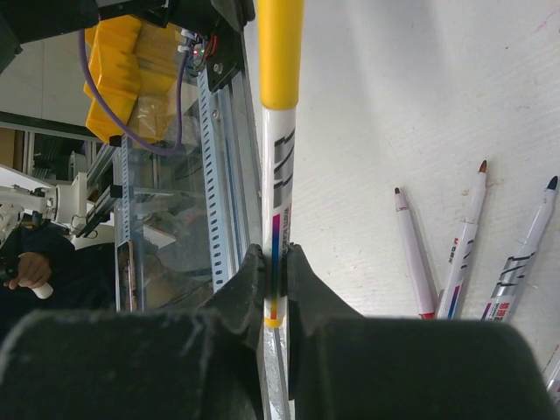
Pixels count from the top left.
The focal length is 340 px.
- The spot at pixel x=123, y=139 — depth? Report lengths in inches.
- 30.3 inches.
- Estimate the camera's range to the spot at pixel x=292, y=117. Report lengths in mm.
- 97 millimetres.
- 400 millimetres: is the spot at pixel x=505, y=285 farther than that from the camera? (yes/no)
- No.
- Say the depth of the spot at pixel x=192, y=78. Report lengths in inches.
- 20.0 inches.
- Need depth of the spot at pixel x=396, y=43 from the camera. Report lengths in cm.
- 24.2 centimetres.
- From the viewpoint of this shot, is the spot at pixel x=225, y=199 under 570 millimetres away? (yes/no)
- Yes.
